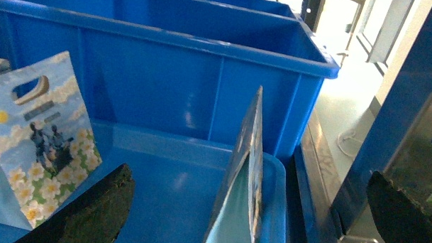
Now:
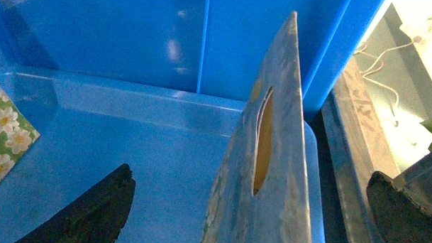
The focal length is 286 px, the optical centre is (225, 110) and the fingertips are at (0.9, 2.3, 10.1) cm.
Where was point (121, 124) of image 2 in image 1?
[154, 159]
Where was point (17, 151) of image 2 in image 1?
[90, 168]
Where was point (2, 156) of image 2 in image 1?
[83, 169]
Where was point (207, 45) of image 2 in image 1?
[216, 111]
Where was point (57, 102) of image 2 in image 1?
[113, 143]
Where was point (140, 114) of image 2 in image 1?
[166, 153]
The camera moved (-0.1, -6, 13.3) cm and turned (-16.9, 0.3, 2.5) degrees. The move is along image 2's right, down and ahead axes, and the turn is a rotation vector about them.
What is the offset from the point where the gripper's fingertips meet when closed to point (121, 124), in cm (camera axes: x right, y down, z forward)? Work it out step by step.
In image 1: (154, 159)
Lens distortion: small
Corrected for the turn = (154, 159) rotated by (16.9, -0.3, -2.5) degrees = (153, 77)
Parallax in y = 77 − 124 = -47 px
Pixels from centre = 77 − 110 = -33 px
Depth = (focal length × move down − pixels from centre × move ahead) / parallax = (286 × (-6) − (-33) × 13.3) / (-47) = (-1716 − (-438.9)) / (-47) = -1277.1 / (-47) = 27.2 cm
Right of the camera = (x − centre x) × depth / focal length = (121 − 225) × 27.2 / 286 = -9.9 cm
Down from the camera = (y − centre y) × depth / focal length = (124 − 110) × 27.2 / 286 = 1.3 cm
Offset = (right, down, depth) − fingertips = (-9.9, 1.3, 27.2) − (0.9, 2.3, 10.1) = (-10.8, -1.0, 17.1) cm
Would closing now pinch that exact spot? no
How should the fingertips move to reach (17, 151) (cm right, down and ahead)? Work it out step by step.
In image 1: (90, 168)
Lens distortion: small
Corrected for the turn = (90, 168) rotated by (16.9, -0.3, -2.5) degrees = (91, 89)
Parallax in x = 91 − 17 = 74 px
Pixels from centre = 91 − 225 = -134 px
Depth = (focal length × move right − pixels from centre × move ahead) / parallax = (286 × (-0.1) − (-134) × 13.3) / 74 = (-28.6 − (-1782.2)) / 74 = 1753.6 / 74 = 23.7 cm
Right of the camera ≈ -17.5 cm
Down from the camera ≈ 3.5 cm
Offset = (right, down, depth) − fingertips = (-17.5, 3.5, 23.7) − (0.9, 2.3, 10.1) = (-18.4, 1.2, 13.6) cm
Would closing now pinch that exact spot? no
